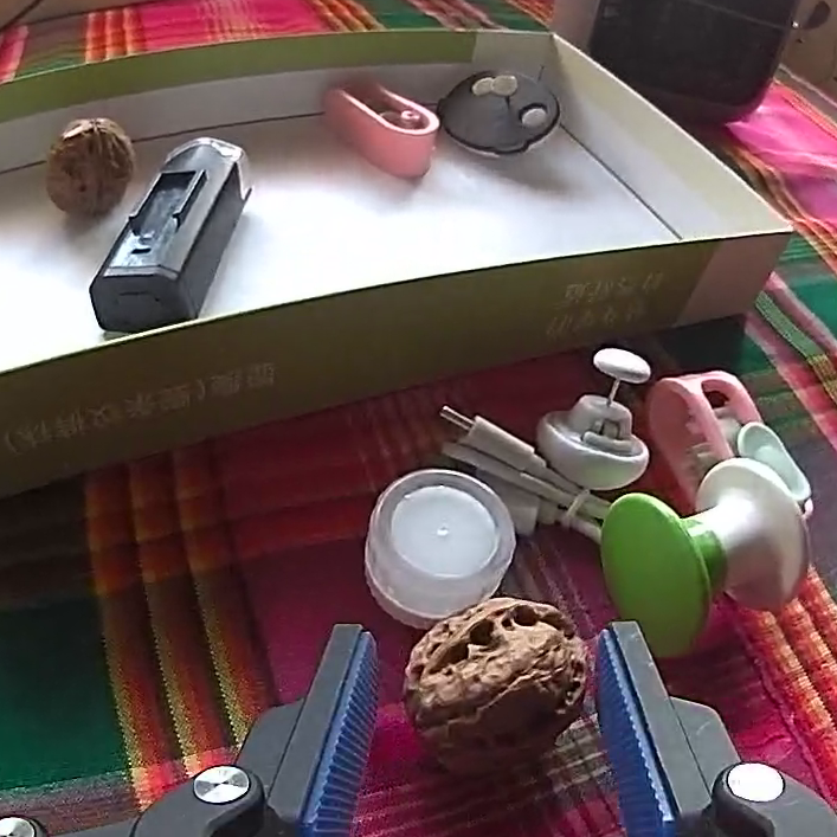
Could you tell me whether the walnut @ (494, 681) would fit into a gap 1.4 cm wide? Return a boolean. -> false
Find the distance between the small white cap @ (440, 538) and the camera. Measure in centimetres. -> around 13.5 cm
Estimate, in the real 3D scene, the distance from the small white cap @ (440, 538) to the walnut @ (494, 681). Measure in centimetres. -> around 3.4 cm
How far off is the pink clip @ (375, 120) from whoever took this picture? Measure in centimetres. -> around 22.5 cm
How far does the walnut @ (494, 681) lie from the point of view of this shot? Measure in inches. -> around 4.3 in
